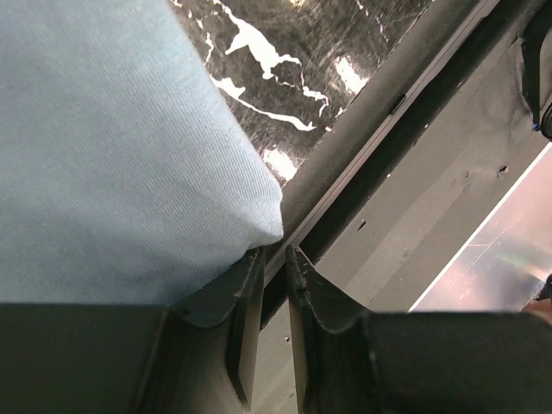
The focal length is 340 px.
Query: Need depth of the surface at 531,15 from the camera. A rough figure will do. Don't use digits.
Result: Six inches
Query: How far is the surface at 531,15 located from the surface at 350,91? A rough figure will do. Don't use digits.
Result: Four inches
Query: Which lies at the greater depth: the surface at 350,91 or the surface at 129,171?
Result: The surface at 350,91
